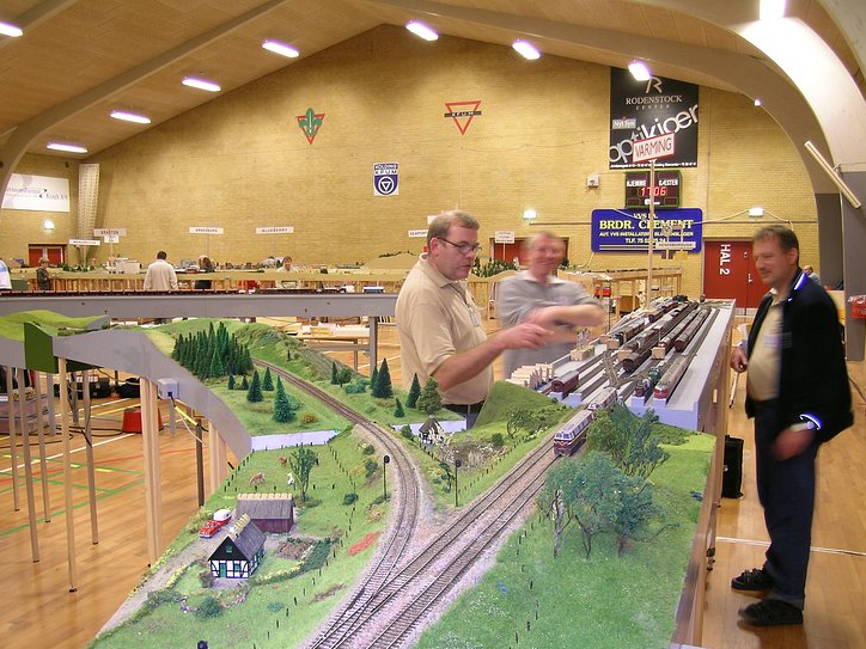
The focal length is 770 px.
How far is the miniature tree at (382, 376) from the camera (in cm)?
190.9
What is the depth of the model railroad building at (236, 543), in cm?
96.8
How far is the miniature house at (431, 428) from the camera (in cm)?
148.3
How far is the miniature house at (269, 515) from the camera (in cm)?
100.3
